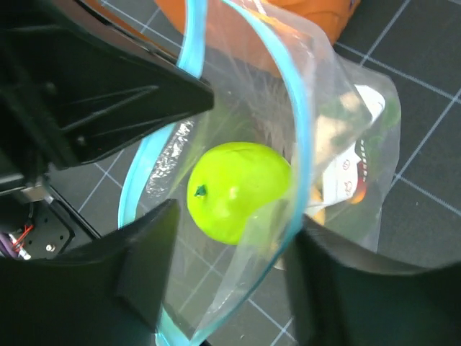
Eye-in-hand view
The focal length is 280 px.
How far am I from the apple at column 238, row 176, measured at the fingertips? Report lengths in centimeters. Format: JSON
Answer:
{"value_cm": 4.0}
